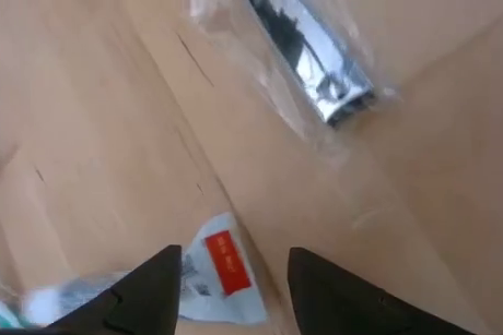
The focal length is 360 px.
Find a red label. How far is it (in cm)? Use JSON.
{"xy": [225, 272], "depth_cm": 12.3}
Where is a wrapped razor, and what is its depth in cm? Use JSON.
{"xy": [310, 60], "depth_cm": 9.7}
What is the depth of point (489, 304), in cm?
8.9
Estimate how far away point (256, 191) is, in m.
0.120
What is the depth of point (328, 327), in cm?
7.9
